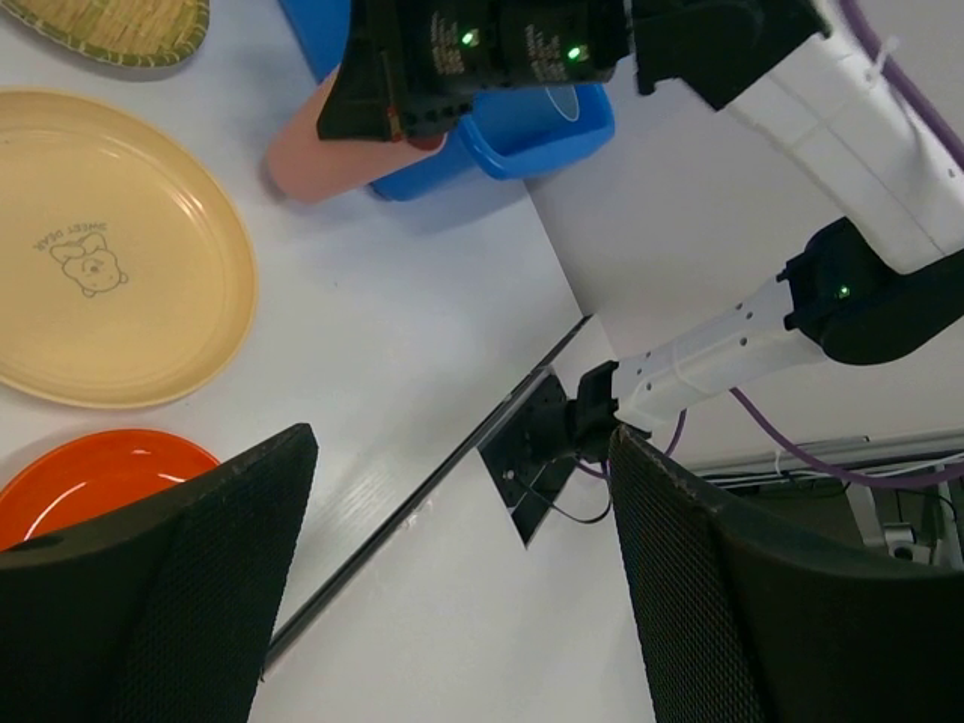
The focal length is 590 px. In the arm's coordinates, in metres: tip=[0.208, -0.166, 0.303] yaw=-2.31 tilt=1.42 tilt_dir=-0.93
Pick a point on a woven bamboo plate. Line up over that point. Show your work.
Woven bamboo plate: at (131, 33)
Where the gripper would land: (67, 543)
Gap right in the image ≈ -0.059 m (measured in the arm's xy plane; from this camera angle, the point appears right of the landing spot)
Gap up in the image ≈ 0.338 m
Image right, in the arm's axes = (cos(yaw), sin(yaw)) = (cos(-2.31), sin(-2.31)) = (-0.674, -0.739)
Image up, in the arm's axes = (-sin(yaw), cos(yaw)) = (0.739, -0.674)
Move = gap right × image right + gap up × image up = -0.059 × (-0.674, -0.739) + 0.338 × (0.739, -0.674) = (0.290, -0.184) m
New position = tip + move = (0.208, -0.166) + (0.290, -0.184) = (0.498, -0.350) m
Length of the move = √(0.290² + (-0.184)²) = 0.343 m
Lined up before the move (within 0.02 m)? 0.343 ≥ 0.02, so no
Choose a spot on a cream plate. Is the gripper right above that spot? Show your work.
Cream plate: at (128, 277)
Where the gripper would land: (67, 543)
Gap right in the image ≈ -0.011 m (measured in the arm's xy plane; from this camera angle, the point appears right of the landing spot)
Gap up in the image ≈ 0.166 m
Image right, in the arm's axes = (cos(yaw), sin(yaw)) = (cos(-2.31), sin(-2.31)) = (-0.674, -0.739)
Image up, in the arm's axes = (-sin(yaw), cos(yaw)) = (0.739, -0.674)
Move = gap right × image right + gap up × image up = -0.011 × (-0.674, -0.739) + 0.166 × (0.739, -0.674) = (0.130, -0.104) m
New position = tip + move = (0.208, -0.166) + (0.130, -0.104) = (0.338, -0.270) m
Length of the move = √(0.130² + (-0.104)²) = 0.166 m
Lined up (within 0.02 m)? 0.166 ≥ 0.02, so no
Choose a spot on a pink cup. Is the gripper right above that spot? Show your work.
Pink cup: at (312, 169)
Where the gripper would land: (67, 543)
Gap right in the image ≈ 0.066 m
Gap up in the image ≈ 0.273 m
Image right, in the arm's axes = (cos(yaw), sin(yaw)) = (cos(-2.31), sin(-2.31)) = (-0.674, -0.739)
Image up, in the arm's axes = (-sin(yaw), cos(yaw)) = (0.739, -0.674)
Move = gap right × image right + gap up × image up = 0.066 × (-0.674, -0.739) + 0.273 × (0.739, -0.674) = (0.157, -0.233) m
New position = tip + move = (0.208, -0.166) + (0.157, -0.233) = (0.365, -0.399) m
Length of the move = √(0.157² + (-0.233)²) = 0.281 m
Lined up (within 0.02 m)? 0.281 ≥ 0.02, so no
